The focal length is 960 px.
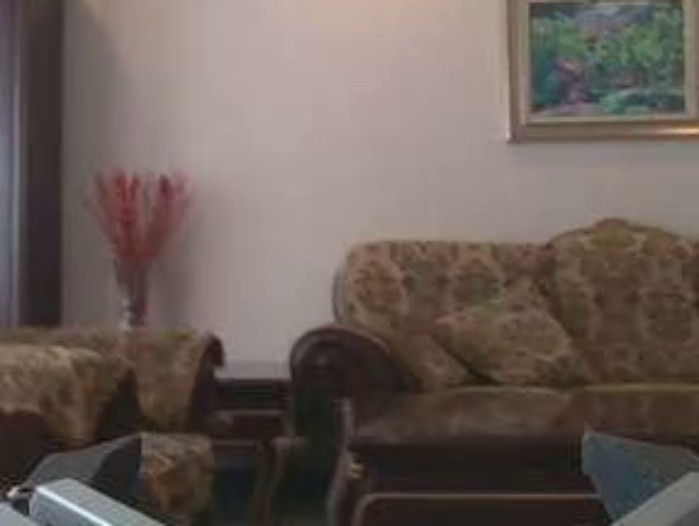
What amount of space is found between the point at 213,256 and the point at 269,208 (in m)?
0.29

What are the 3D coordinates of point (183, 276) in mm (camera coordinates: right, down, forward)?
(-655, 53, 3769)

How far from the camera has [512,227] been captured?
372.1 cm

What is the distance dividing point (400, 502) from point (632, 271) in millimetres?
2021

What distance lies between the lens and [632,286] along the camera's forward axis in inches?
134.09

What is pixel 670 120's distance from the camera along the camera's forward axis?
3.71 metres

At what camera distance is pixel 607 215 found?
370.9cm

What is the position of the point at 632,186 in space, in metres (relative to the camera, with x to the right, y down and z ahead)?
(1.081, -0.295, 3.711)

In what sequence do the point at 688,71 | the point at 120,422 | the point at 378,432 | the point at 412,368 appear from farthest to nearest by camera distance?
the point at 688,71 > the point at 412,368 > the point at 378,432 > the point at 120,422

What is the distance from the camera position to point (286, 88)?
149.29 inches

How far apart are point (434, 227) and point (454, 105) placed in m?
0.48

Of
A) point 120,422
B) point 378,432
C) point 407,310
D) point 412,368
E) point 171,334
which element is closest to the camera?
point 120,422

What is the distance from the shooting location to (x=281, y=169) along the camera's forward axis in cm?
377.6

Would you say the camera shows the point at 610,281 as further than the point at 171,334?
Yes

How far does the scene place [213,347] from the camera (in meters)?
2.45

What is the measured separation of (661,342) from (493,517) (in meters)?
1.90

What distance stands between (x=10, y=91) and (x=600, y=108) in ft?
7.29

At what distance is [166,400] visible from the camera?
7.243 ft

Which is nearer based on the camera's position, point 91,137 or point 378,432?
point 378,432

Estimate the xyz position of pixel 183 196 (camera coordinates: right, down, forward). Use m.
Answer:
(-0.656, -0.264, 3.763)

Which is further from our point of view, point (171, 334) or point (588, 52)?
point (588, 52)

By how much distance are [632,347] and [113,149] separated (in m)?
2.11

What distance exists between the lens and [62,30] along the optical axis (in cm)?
381.8
